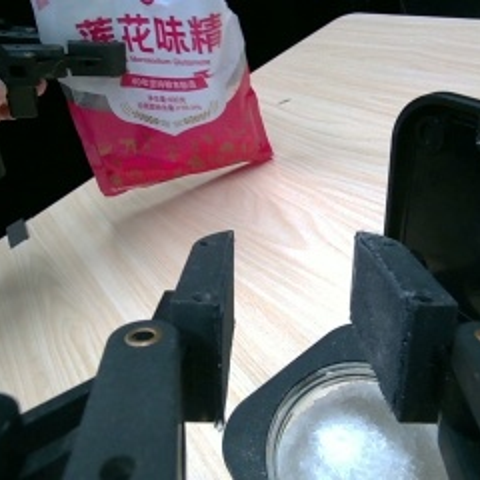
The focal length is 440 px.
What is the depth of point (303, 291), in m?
0.288
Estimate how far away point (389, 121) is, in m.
0.392
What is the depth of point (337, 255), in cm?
30.0
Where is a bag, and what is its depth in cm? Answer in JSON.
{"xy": [169, 123], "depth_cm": 35.0}
